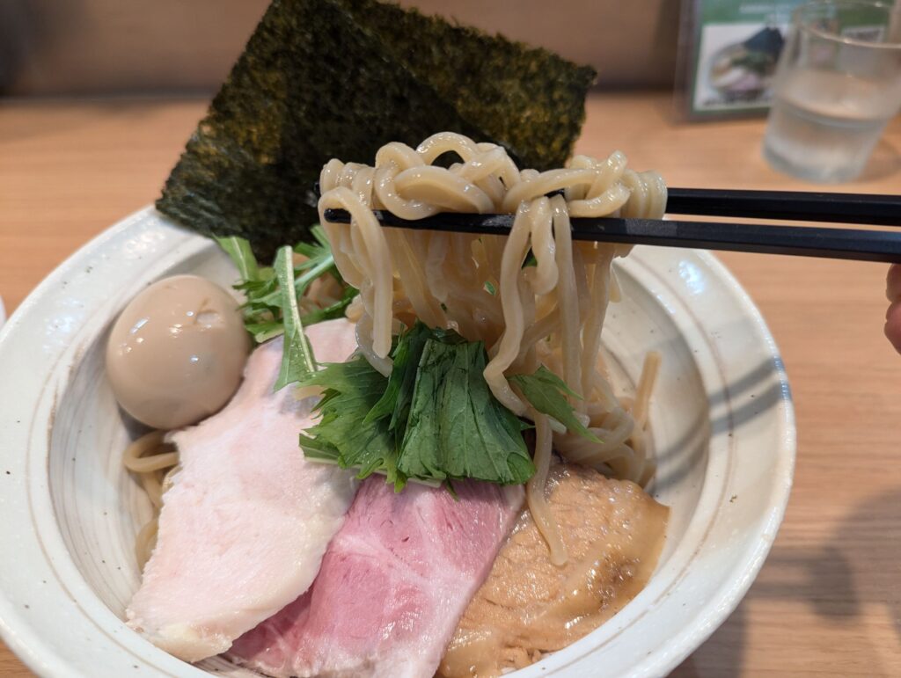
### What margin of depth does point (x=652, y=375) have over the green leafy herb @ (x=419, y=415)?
2.0 inches.

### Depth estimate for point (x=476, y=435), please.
10.3 inches.

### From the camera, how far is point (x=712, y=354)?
11.6 inches.

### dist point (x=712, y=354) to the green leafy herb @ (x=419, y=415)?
3.9 inches.

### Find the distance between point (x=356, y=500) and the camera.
10.9 inches.

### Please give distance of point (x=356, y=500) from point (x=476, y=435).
1.7 inches.

